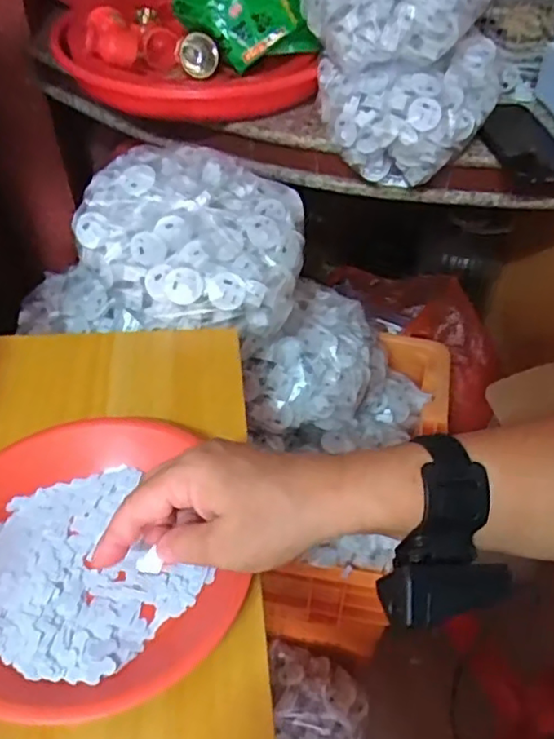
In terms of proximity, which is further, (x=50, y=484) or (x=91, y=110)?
(x=91, y=110)

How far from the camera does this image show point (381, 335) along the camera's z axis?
2.903ft

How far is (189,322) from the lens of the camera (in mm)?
568

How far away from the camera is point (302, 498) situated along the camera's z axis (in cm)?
31.3

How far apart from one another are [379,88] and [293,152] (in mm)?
126

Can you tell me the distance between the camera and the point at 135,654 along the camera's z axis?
0.35 metres

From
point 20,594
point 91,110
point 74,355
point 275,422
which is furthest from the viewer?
point 91,110

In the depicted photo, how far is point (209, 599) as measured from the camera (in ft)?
1.25

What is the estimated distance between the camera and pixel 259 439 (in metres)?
0.68

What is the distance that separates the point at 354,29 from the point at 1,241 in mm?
625

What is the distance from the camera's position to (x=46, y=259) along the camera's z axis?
1009 mm

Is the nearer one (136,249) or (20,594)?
(20,594)

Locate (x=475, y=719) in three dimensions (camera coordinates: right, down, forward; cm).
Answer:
(23.9, 42.1, 72.3)

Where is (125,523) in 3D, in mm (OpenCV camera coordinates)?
(-82, 84, 339)

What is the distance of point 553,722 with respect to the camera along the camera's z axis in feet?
2.15

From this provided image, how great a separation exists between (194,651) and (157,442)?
146 mm

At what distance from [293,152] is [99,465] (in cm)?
45.3

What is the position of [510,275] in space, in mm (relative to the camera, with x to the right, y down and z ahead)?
(444, -179, 1167)

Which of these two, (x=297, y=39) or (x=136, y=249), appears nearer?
(x=136, y=249)

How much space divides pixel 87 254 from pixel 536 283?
90.5cm

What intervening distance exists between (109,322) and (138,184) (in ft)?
0.46

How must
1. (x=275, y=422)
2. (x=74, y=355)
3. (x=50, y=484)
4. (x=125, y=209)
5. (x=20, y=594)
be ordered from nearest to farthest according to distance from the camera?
(x=20, y=594) → (x=50, y=484) → (x=74, y=355) → (x=125, y=209) → (x=275, y=422)

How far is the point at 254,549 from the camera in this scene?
308 mm
